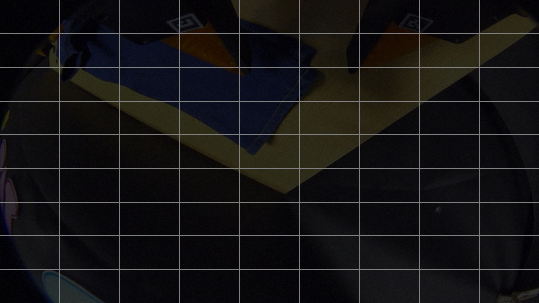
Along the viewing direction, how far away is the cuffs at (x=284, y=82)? The camera is 7.5 inches from the cuffs at (x=284, y=82).
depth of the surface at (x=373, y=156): Maybe 14.6 inches.
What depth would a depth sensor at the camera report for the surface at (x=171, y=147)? Approximately 14.7 inches.
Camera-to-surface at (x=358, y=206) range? Close to 13.8 inches.
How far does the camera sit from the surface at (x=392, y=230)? That's 11.4 inches.
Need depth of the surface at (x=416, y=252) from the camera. That's 9.4 inches.
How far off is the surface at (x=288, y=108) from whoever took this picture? It's roughly 8.6 inches from the lens.
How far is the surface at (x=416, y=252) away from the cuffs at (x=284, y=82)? Best guess: 14.4 inches.
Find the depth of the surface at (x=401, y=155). It's 13.4 inches away.
